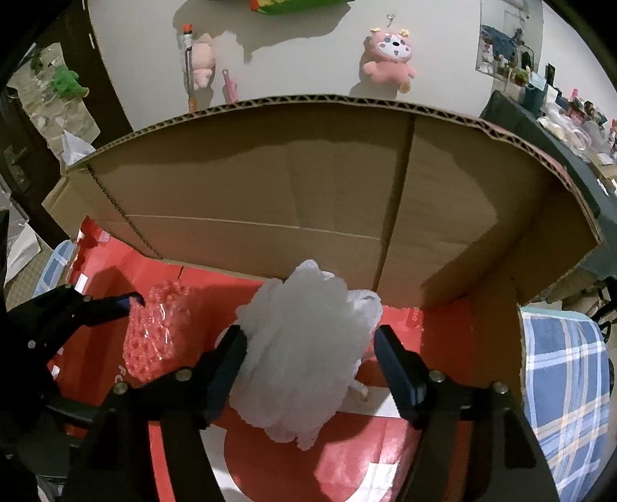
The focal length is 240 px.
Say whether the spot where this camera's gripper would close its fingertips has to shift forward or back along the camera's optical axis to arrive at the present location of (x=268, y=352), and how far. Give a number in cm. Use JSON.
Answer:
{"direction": "back", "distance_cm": 2.3}

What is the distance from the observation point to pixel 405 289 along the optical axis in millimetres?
143

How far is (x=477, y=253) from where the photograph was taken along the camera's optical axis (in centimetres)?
9.8

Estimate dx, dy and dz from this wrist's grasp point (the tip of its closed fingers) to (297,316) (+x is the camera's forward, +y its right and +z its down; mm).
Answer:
(-21, -6, -14)

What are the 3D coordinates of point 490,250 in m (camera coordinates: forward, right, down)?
(0.093, 0.091, -0.009)

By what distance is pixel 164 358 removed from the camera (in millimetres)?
118

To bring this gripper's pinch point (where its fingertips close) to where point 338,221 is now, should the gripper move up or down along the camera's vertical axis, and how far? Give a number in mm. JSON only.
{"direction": "up", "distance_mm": 59}

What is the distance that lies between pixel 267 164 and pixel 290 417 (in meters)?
0.114

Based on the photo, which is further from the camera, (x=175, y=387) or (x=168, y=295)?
(x=168, y=295)

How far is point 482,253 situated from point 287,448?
16.4cm

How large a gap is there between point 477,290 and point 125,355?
23.7cm

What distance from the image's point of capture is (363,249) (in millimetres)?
123

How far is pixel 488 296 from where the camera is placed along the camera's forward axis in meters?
0.109

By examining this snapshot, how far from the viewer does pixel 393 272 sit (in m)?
0.132

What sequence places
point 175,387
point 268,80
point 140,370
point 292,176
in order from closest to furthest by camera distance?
point 175,387, point 292,176, point 140,370, point 268,80

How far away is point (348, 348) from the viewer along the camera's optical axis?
99 millimetres

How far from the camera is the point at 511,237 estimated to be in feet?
0.265

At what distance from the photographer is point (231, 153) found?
0.292 feet

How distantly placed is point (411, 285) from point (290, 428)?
0.108 metres

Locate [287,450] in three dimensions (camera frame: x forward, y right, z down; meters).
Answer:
(0.121, -0.014, 0.120)

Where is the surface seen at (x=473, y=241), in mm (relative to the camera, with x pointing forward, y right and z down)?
(93, 79, -13)

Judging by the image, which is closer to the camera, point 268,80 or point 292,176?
point 292,176

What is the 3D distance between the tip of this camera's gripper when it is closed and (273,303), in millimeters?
28

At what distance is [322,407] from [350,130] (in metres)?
0.115

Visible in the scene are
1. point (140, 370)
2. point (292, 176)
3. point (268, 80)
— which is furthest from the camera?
point (268, 80)

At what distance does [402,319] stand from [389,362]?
0.076m

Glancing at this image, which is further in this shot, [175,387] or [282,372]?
[282,372]
